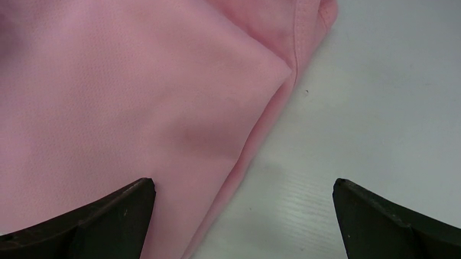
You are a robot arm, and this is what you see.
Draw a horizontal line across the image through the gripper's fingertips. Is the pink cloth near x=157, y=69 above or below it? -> Above.
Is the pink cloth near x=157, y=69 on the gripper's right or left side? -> Left.
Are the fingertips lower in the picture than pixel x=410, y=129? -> Yes.
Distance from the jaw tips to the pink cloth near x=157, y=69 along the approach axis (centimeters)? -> 4.3 cm.
